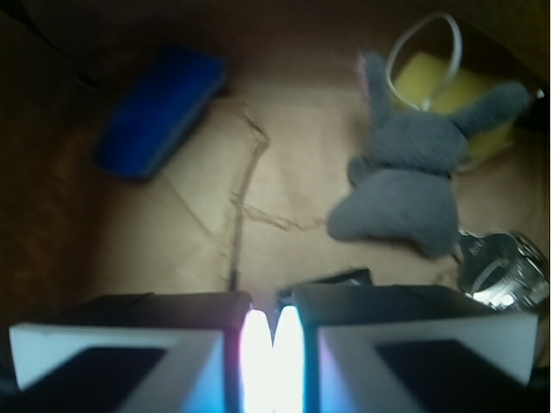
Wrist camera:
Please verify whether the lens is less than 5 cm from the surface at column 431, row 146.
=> no
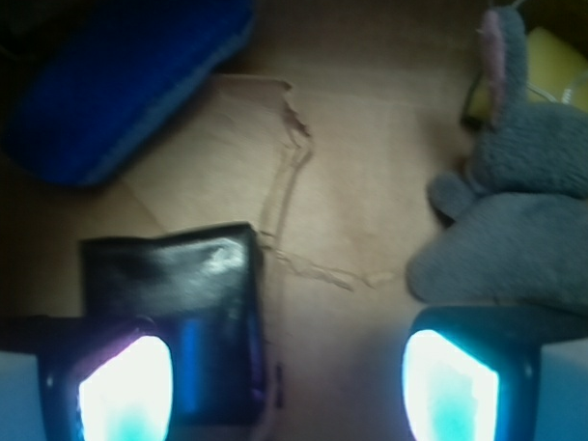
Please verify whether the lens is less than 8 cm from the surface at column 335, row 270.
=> no
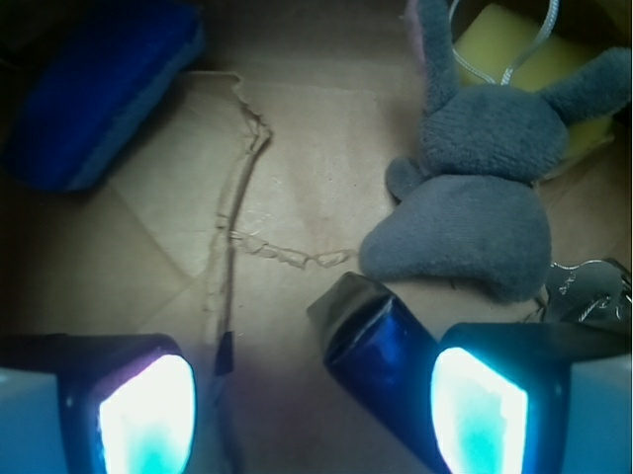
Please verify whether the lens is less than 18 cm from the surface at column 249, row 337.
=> yes
